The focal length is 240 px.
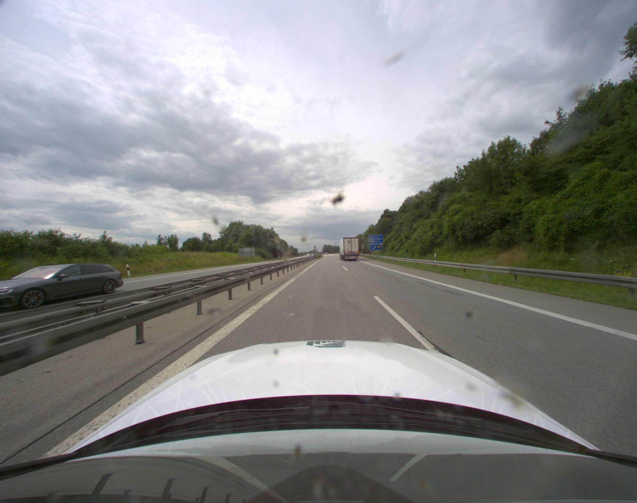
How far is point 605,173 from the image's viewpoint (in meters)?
11.9

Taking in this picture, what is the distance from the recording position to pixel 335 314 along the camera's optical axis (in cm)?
585

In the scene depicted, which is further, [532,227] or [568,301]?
[532,227]

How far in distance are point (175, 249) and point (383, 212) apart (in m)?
49.9

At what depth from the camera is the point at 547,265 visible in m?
12.7

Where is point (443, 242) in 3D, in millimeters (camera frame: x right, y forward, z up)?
(14509, 28562, 912)

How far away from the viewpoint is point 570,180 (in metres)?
13.8

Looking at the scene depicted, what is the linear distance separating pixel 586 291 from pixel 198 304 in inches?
455

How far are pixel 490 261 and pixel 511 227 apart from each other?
10.6ft

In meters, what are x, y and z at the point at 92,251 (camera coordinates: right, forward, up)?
(-21.95, 22.73, -0.13)

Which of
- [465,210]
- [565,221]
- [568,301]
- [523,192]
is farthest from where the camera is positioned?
[465,210]

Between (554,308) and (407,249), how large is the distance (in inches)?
1255

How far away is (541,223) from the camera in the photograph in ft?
47.0

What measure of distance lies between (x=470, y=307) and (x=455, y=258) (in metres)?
18.1

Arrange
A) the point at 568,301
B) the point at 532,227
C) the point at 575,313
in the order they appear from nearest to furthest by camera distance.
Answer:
the point at 575,313 → the point at 568,301 → the point at 532,227

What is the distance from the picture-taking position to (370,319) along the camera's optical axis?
541 cm

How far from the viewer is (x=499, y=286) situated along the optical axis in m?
10.00

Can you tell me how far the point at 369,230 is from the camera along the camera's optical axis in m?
79.0

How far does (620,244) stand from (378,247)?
46.9 meters

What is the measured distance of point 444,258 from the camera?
83.4ft

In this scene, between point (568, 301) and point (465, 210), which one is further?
point (465, 210)

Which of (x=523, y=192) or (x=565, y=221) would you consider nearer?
(x=565, y=221)

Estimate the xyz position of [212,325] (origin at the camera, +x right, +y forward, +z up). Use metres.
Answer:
(-2.38, 5.16, -1.60)
